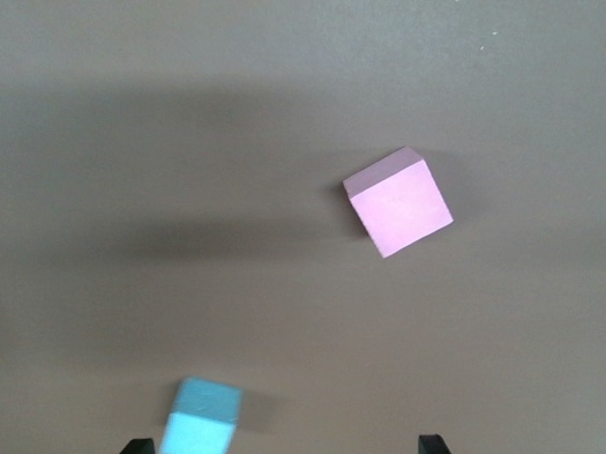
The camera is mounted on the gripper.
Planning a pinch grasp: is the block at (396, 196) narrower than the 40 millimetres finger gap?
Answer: nope
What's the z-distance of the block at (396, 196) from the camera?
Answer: The camera depth at the block at (396, 196) is 347 millimetres.
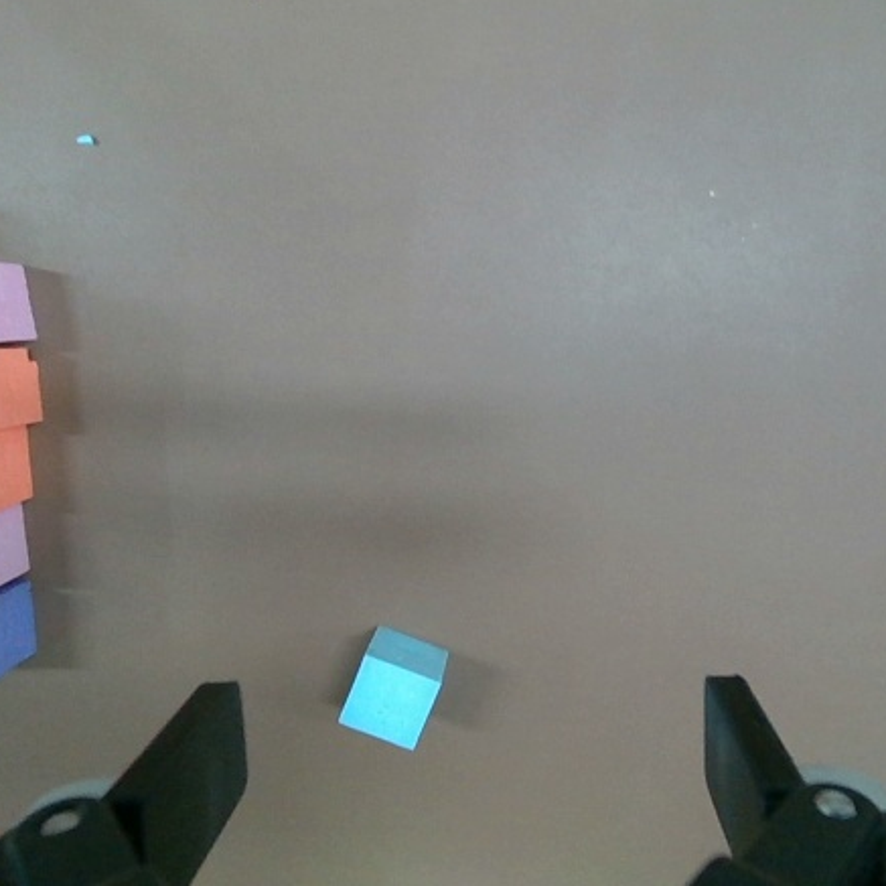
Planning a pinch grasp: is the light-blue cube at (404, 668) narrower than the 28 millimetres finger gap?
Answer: nope
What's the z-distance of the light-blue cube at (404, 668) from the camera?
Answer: The camera depth at the light-blue cube at (404, 668) is 586 millimetres.
